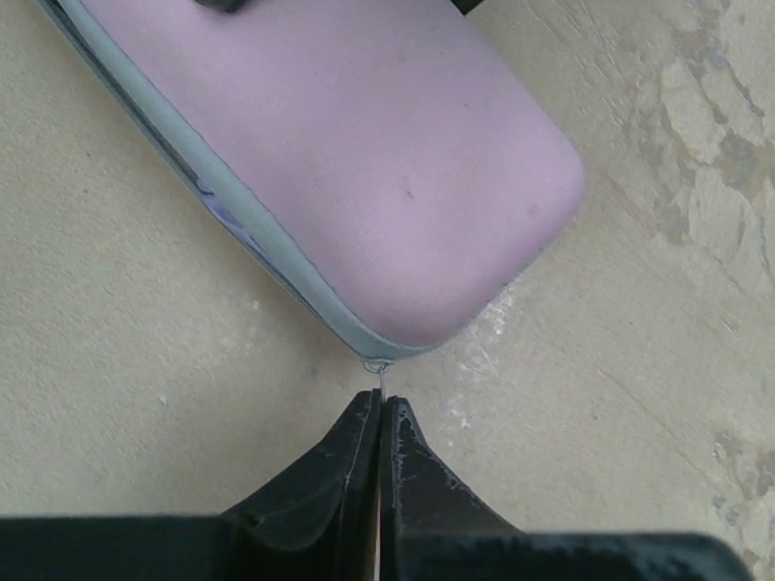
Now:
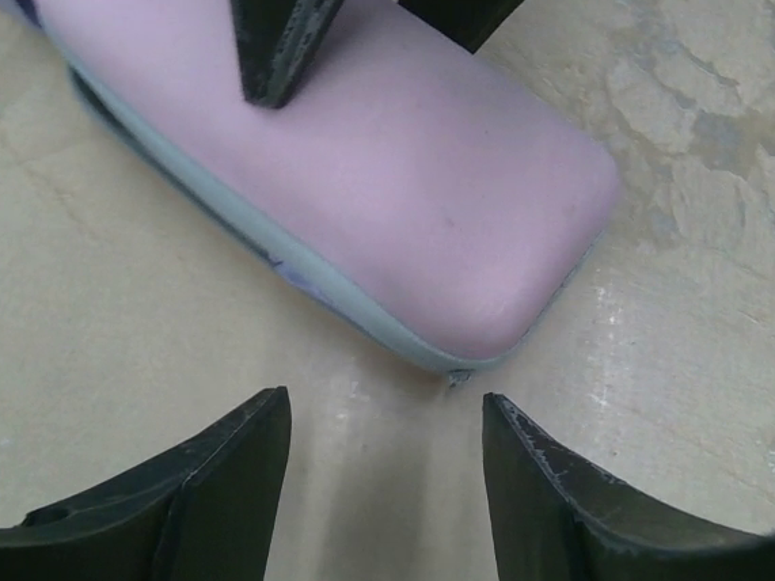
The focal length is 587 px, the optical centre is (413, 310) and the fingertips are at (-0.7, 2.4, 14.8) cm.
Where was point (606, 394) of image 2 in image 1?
[598, 362]
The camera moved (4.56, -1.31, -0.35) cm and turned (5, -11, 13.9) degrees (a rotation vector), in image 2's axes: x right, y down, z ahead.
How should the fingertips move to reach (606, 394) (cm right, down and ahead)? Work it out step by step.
In image 1: (598, 362)
Lens distortion: small
Corrected for the turn = (598, 362) rotated by (-5, 11, -13.9) degrees = (748, 355)
Parallax in x = 748 - 606 = 142 px
Pixels from centre = 748 - 413 = 335 px
Depth = (focal length * move right - pixels from centre * move ahead) / parallax = (587 * 4.56 - 335 * (-0.35)) / 142 = (2676.72 - (-117.25)) / 142 = 2793.97 / 142 = 19.7 cm
Right of the camera = (x - centre x) * depth / focal length = (606 - 413) * 19.7 / 587 = 6.5 cm
Down from the camera = (y - centre y) * depth / focal length = (394 - 310) * 19.7 / 587 = 2.8 cm
From the fingertips = (right, down, depth) - fingertips = (6.5, 2.8, 19.7) - (-0.7, 2.4, 14.8) = (7.2, 0.4, 4.9) cm
Between the fingers? no
